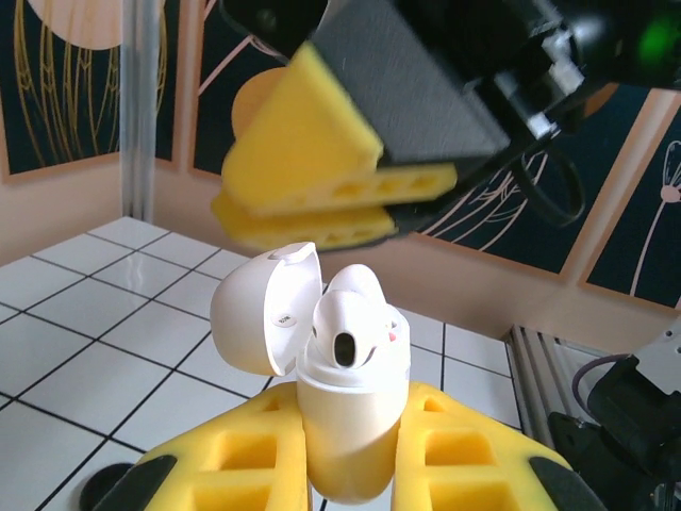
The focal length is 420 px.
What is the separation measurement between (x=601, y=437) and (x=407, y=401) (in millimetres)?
457

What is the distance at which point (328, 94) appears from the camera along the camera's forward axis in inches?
3.88

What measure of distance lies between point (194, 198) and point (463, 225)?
0.486 metres

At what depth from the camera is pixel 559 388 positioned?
1.942 feet

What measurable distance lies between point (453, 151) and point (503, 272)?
645 millimetres

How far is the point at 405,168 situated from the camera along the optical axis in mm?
104

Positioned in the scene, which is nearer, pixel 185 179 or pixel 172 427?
pixel 172 427

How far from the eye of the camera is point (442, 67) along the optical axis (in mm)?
117

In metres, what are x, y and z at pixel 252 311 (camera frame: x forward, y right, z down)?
(0.073, -0.015, 0.009)

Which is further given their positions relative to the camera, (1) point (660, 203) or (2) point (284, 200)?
(1) point (660, 203)

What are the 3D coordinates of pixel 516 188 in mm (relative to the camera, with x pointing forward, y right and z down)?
(650, 276, -107)

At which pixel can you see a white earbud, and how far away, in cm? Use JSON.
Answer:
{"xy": [345, 329], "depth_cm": 7.0}

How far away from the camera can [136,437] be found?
0.380 metres

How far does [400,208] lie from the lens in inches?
6.06

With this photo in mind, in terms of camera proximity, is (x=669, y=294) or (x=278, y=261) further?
(x=669, y=294)

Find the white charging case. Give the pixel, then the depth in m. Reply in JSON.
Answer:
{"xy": [345, 426], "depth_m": 0.071}

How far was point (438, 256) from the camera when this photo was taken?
71.7 centimetres

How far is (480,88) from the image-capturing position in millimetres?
126

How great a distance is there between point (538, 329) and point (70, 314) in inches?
27.78
